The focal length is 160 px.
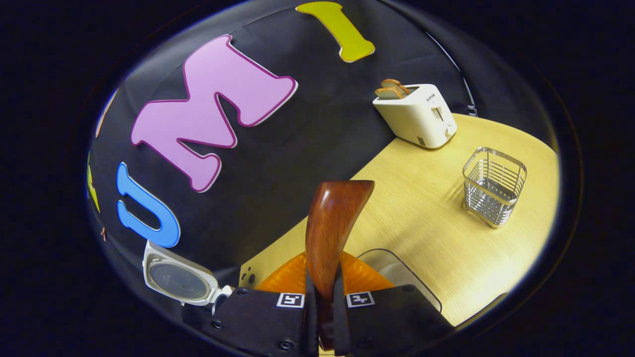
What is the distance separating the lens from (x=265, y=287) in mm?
73

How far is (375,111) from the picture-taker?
40.6 centimetres

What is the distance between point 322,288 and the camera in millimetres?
79

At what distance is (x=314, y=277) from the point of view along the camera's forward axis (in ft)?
0.272

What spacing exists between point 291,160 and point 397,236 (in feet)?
1.017

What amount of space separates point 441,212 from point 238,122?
44.7 centimetres

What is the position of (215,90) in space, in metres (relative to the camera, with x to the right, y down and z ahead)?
(-0.205, -0.207, 0.214)

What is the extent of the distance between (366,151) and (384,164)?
0.239ft

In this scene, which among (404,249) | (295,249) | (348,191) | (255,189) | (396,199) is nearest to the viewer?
(348,191)

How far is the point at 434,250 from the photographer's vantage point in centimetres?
19.5

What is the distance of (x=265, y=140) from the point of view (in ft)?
1.070

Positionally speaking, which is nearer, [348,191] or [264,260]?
[348,191]

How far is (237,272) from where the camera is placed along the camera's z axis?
56.6cm

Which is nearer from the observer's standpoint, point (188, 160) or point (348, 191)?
point (348, 191)

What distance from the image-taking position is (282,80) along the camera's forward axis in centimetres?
25.8

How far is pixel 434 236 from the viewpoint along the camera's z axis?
21.2cm

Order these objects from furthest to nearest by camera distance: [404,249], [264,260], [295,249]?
[264,260]
[295,249]
[404,249]

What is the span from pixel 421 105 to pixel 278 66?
31.8 centimetres

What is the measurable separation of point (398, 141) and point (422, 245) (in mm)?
384

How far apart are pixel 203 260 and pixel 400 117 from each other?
875 mm

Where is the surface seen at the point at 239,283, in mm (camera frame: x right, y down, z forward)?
(-352, 515, 513)

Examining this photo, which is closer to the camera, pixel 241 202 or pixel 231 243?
pixel 241 202

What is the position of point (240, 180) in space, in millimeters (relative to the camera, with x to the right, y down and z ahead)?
(-187, -6, 352)
